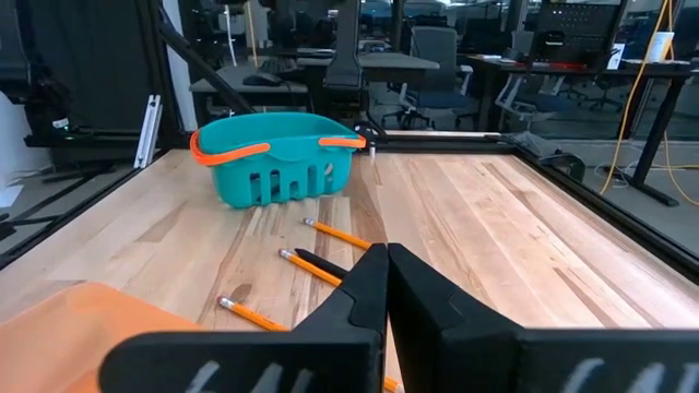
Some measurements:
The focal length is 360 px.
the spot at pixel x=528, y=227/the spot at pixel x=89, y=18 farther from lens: spot at pixel x=89, y=18
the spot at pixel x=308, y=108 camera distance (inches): 43.1
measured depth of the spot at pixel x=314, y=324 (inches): 2.3
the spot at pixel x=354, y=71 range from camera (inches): 26.6
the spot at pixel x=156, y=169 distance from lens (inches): 24.1
